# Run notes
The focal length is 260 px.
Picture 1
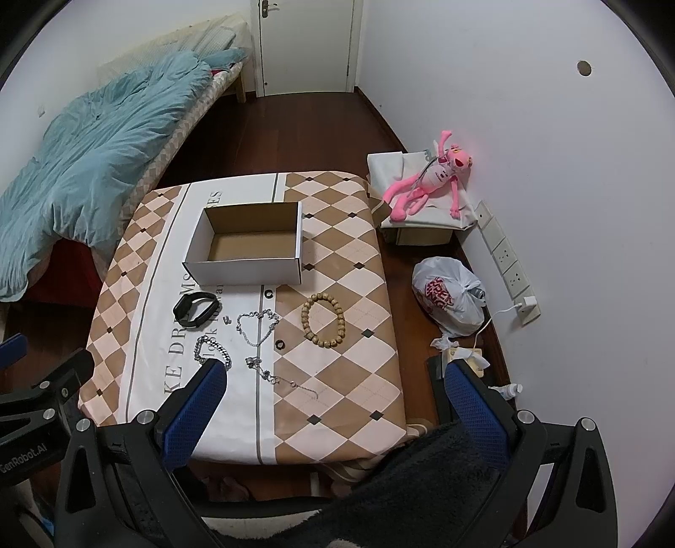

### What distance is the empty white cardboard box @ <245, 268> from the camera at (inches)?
14.6

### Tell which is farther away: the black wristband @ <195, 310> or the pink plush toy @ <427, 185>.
pink plush toy

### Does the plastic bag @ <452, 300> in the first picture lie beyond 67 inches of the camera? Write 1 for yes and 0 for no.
0

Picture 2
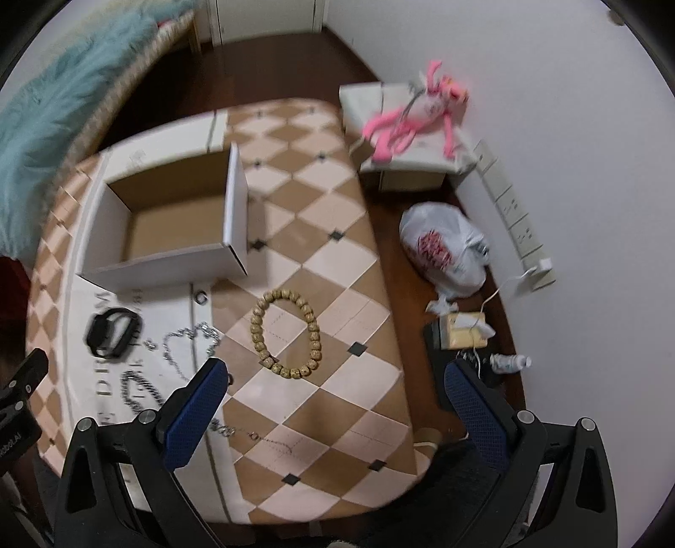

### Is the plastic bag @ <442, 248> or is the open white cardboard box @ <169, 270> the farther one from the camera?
plastic bag

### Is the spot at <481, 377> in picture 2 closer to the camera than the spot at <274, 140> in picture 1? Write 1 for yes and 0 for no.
1

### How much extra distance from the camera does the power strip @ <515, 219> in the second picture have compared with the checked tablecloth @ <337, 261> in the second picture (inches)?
11.5

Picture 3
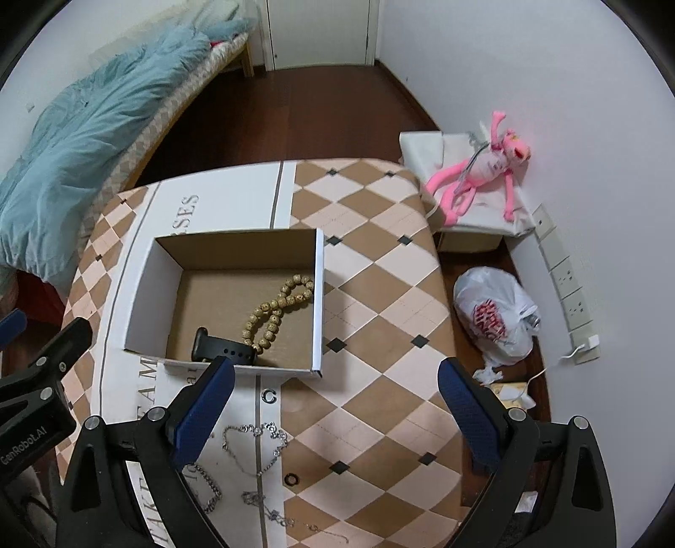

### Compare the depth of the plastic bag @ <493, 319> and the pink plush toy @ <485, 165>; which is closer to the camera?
plastic bag

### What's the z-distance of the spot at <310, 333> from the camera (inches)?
9.9

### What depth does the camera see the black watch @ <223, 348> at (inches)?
7.7

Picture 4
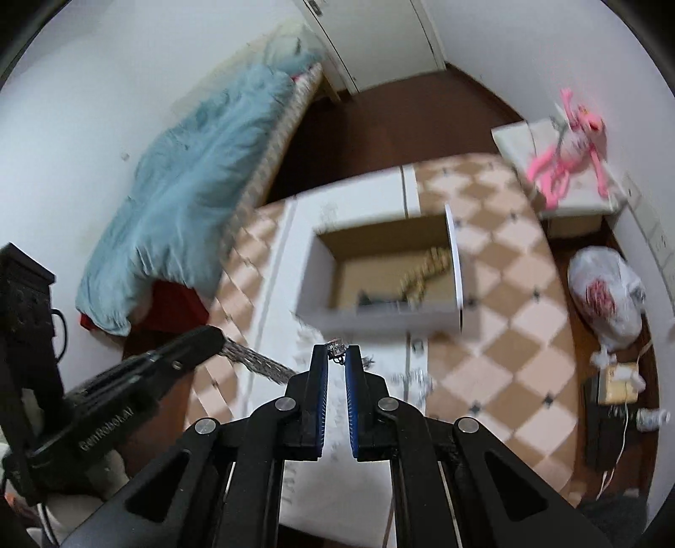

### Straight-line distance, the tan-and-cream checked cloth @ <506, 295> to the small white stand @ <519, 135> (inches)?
31.4

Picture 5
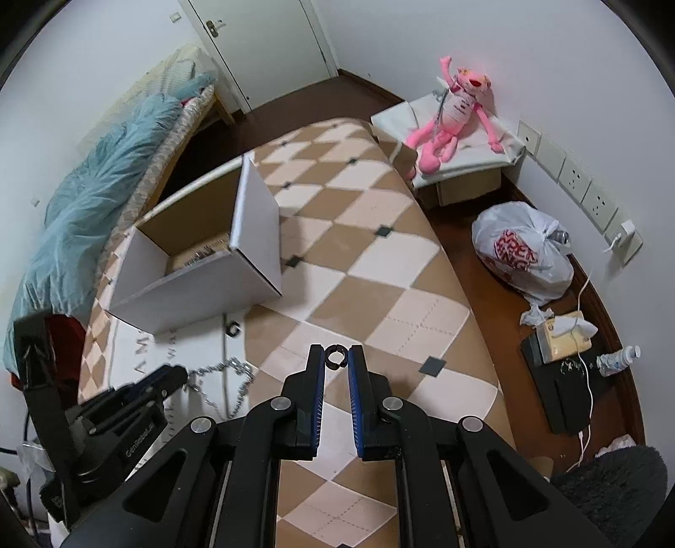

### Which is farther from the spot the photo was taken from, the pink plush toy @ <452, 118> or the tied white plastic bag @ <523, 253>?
pink plush toy

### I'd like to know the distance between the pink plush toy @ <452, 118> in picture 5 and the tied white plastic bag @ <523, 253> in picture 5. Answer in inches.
18.0

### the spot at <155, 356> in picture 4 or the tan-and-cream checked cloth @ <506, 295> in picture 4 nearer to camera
spot at <155, 356> in picture 4

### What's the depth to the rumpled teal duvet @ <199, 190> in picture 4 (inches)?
21.1

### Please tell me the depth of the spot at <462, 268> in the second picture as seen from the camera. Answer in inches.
24.5

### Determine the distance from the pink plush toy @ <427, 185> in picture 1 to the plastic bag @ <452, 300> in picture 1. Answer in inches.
18.1

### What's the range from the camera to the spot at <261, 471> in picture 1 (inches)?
23.7

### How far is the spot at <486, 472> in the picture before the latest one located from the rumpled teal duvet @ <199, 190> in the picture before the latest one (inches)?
26.5

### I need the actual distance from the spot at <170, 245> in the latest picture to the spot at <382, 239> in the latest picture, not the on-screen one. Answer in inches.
10.6

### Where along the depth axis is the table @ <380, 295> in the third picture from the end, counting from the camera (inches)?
10.7

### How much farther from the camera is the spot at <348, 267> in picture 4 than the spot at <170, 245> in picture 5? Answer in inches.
3.3

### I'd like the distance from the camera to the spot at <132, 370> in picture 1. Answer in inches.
12.5

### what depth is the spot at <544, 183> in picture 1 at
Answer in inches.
19.1

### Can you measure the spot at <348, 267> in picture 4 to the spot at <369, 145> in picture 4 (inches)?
48.8

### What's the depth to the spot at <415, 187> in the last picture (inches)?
24.0

